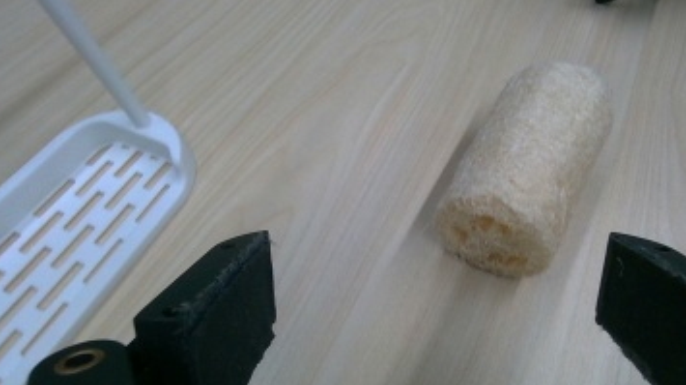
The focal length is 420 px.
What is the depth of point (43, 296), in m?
0.170
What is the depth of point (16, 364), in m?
0.156
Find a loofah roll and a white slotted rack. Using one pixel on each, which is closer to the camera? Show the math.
Loofah roll: at (526, 171), depth ≈ 14.5 cm
White slotted rack: at (82, 215), depth ≈ 18.8 cm
Depths: 14.5 < 18.8
Closer: loofah roll
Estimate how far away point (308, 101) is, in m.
0.227
